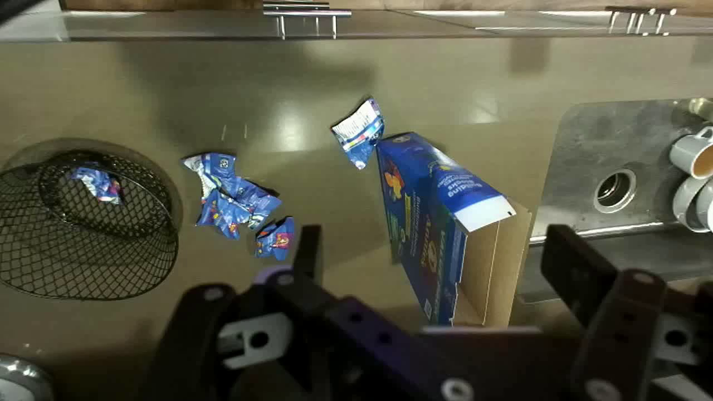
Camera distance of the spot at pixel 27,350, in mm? 613
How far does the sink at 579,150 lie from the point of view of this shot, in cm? 87.9
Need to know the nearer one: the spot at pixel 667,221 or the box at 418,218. box at 418,218
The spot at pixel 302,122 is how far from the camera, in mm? 535
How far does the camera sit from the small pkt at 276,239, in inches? 22.7
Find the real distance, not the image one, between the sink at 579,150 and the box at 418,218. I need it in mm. 563
